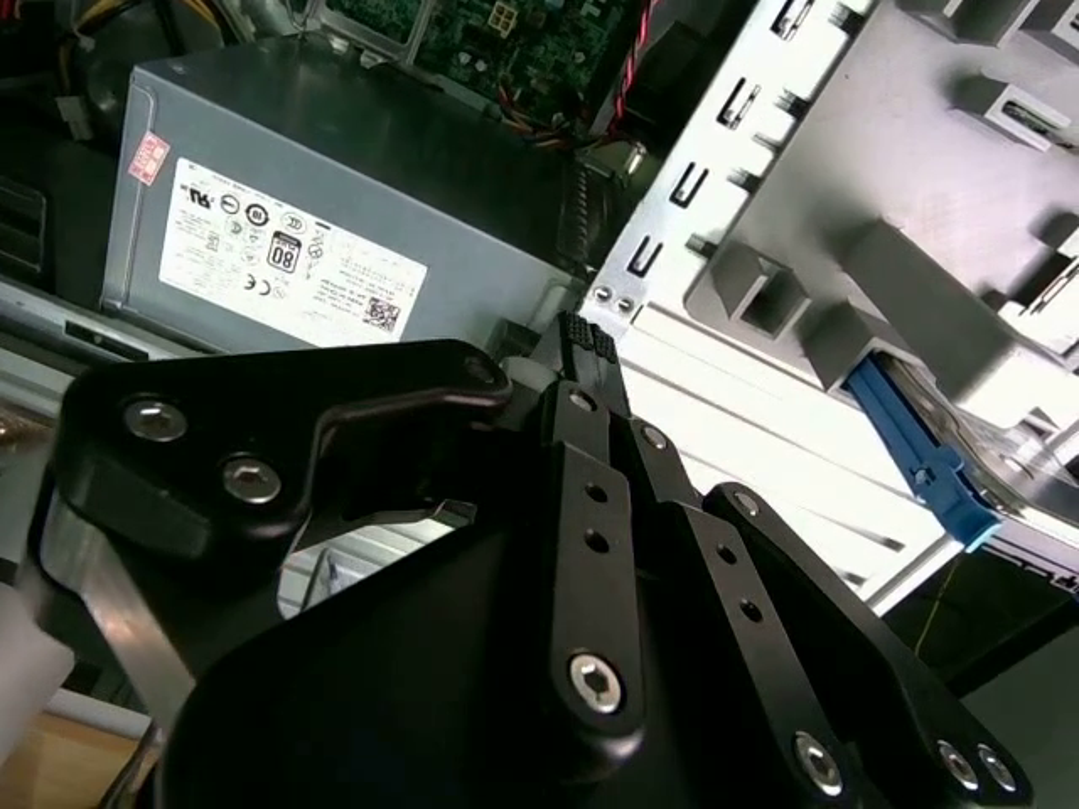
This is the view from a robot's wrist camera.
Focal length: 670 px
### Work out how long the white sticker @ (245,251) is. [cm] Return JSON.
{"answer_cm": 7.7}

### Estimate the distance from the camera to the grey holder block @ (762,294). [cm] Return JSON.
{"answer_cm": 35.2}

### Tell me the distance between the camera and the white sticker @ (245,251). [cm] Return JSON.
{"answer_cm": 20.5}

